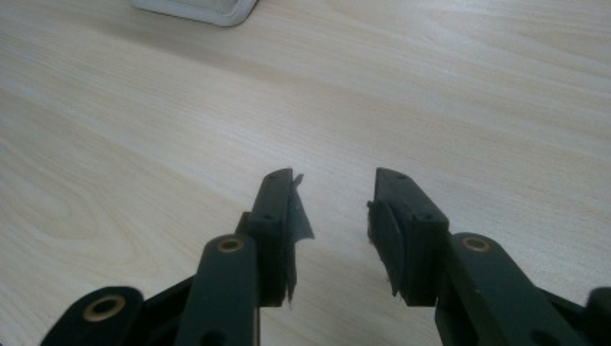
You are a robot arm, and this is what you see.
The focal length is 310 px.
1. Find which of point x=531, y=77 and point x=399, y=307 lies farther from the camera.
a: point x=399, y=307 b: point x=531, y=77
b
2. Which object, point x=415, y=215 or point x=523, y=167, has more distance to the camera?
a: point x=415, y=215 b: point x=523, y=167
b
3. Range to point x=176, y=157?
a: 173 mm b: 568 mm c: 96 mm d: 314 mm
a
